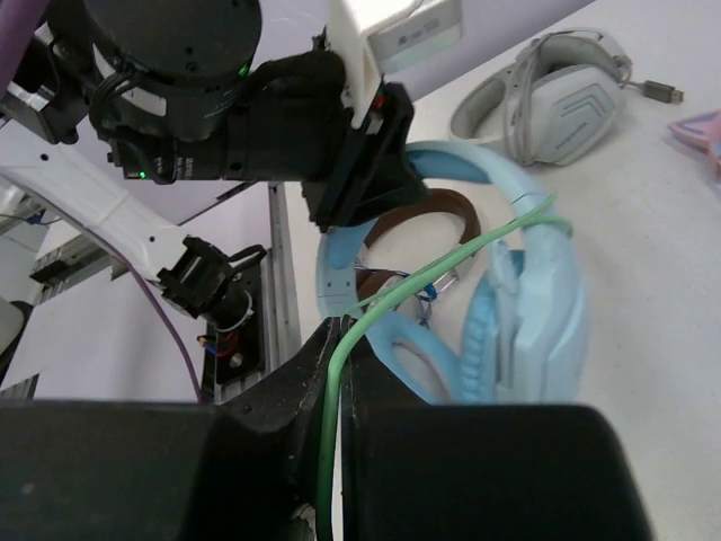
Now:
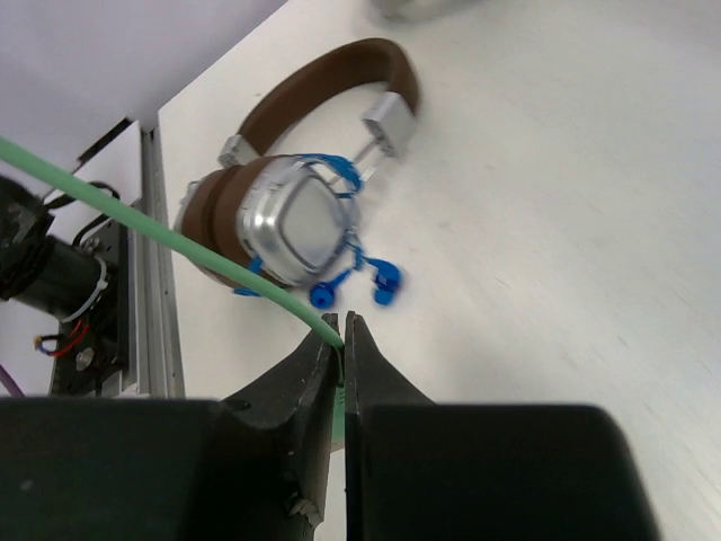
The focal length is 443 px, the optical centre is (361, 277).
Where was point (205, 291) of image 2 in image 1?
hidden
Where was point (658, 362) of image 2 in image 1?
hidden
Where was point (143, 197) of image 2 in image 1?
[272, 246]
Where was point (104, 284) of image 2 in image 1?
[251, 312]
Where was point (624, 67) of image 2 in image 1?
[600, 257]
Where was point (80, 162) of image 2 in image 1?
[217, 198]
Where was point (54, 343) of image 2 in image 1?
[204, 339]
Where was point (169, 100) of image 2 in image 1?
hidden
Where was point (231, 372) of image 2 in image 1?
hidden
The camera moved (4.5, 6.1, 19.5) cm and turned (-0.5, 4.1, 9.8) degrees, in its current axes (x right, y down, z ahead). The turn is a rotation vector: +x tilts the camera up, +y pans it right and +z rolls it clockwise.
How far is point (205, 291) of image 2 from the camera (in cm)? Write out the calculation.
In image 1: hidden, so can't triangulate
Depth by eye ≈ 34.3 cm
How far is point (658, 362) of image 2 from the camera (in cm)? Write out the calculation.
In image 1: hidden, so can't triangulate
Depth by eye ≈ 17.5 cm
